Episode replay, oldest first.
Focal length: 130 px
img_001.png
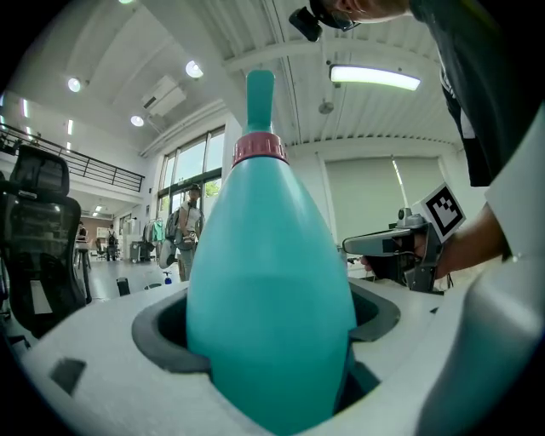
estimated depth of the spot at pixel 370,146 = 209 centimeters.
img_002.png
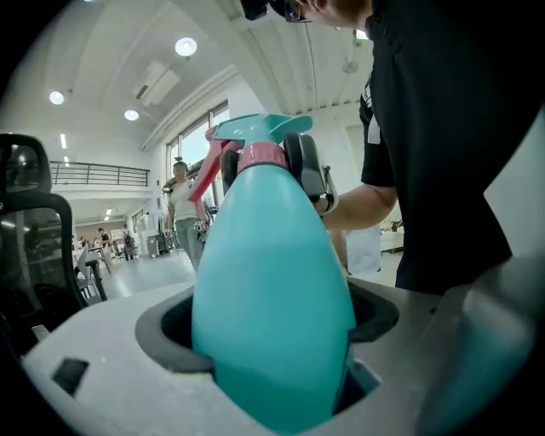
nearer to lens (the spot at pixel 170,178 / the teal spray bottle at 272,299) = The teal spray bottle at 272,299.
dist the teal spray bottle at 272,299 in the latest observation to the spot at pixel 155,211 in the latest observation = 588 centimeters.
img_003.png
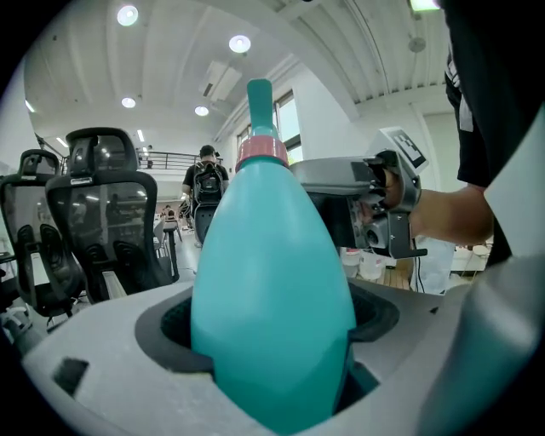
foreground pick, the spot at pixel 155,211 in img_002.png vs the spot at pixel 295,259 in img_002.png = The spot at pixel 295,259 in img_002.png.
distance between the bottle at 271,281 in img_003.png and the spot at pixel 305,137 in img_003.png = 321 centimeters.
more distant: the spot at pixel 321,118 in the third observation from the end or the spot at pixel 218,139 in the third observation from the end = The spot at pixel 218,139 in the third observation from the end.
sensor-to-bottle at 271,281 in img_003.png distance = 6 centimeters.
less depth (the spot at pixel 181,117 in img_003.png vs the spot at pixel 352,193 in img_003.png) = The spot at pixel 352,193 in img_003.png.
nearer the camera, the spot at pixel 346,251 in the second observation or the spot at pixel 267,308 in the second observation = The spot at pixel 267,308 in the second observation.
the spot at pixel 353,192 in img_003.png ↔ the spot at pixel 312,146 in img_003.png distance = 292 centimeters.
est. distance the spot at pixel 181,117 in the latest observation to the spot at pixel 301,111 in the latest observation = 468 centimeters.
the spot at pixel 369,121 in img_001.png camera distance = 166 centimeters.
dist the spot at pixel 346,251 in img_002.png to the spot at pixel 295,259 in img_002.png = 201 centimeters.
